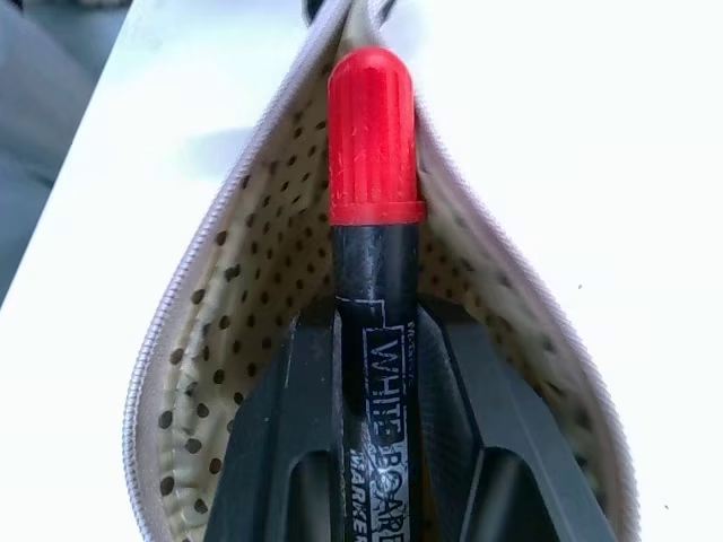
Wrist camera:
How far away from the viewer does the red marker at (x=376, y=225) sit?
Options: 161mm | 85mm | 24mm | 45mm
85mm
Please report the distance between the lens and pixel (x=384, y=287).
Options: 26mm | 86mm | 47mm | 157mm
86mm
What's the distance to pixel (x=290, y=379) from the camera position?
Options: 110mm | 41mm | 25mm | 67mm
67mm
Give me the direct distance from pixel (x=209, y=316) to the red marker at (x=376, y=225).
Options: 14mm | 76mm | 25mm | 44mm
44mm
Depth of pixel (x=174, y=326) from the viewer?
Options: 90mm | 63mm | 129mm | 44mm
90mm
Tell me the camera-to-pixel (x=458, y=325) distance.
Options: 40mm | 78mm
78mm
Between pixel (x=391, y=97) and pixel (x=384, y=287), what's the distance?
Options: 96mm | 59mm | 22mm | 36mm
36mm
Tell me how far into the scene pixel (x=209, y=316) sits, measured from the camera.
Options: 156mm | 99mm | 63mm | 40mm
99mm
